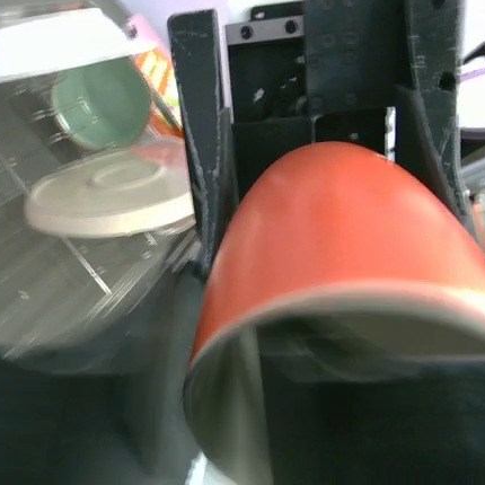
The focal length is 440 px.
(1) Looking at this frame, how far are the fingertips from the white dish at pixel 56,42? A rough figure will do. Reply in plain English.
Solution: My estimate: 12 inches.
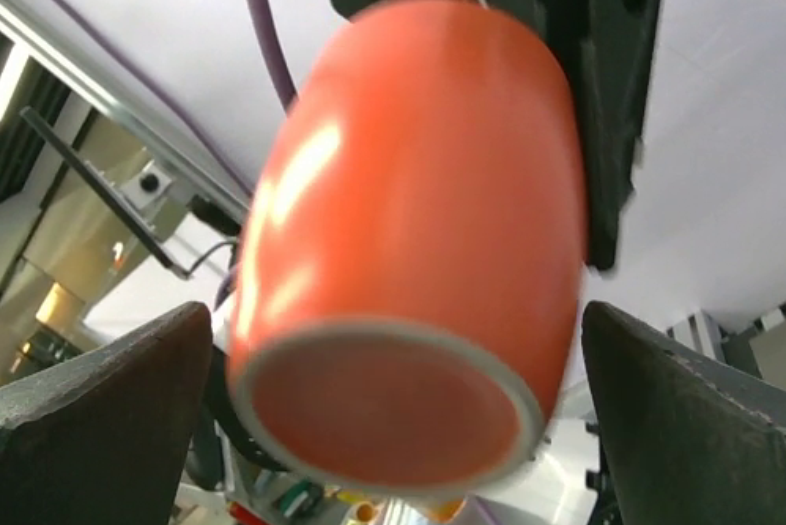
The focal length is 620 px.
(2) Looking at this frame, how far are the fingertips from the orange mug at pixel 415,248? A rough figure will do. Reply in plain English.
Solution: My estimate: 2 inches.
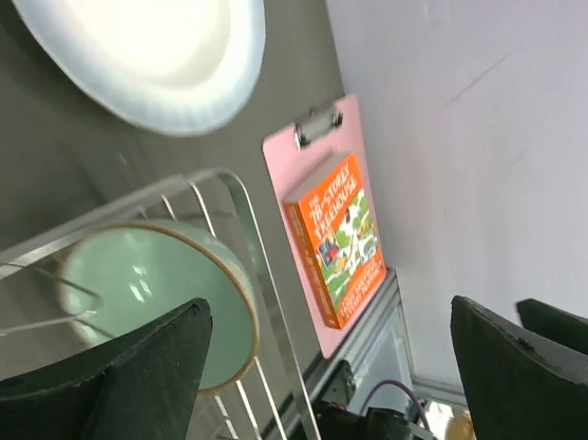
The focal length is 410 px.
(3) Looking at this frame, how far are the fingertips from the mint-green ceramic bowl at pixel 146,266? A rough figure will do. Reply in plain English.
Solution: My estimate: 5 inches.
